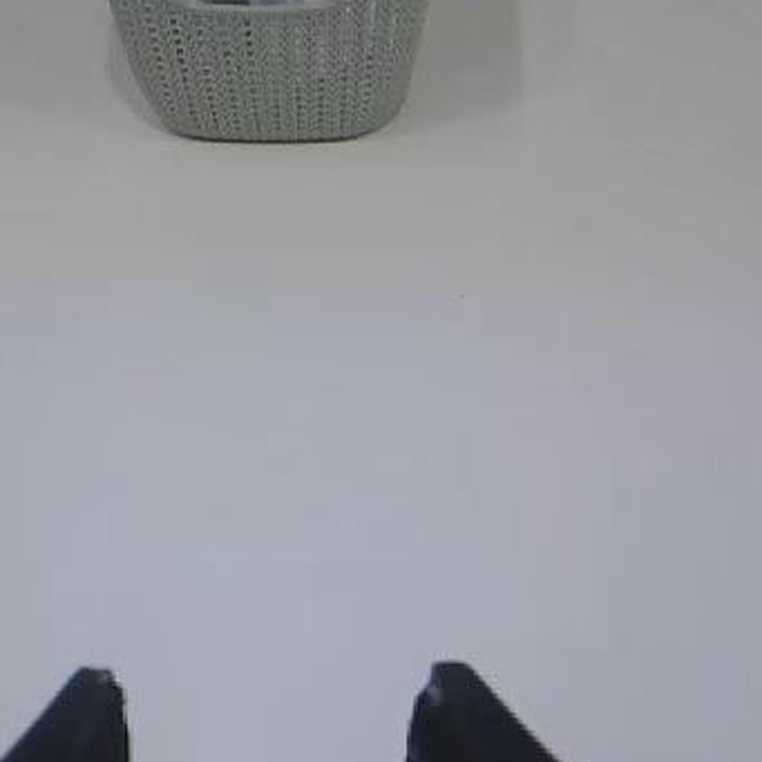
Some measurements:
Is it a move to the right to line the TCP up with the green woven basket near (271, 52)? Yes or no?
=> yes
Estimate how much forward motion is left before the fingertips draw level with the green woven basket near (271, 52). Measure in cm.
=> 41.5 centimetres
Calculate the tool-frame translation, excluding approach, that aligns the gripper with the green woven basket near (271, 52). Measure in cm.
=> right by 1.2 centimetres, up by 3.9 centimetres
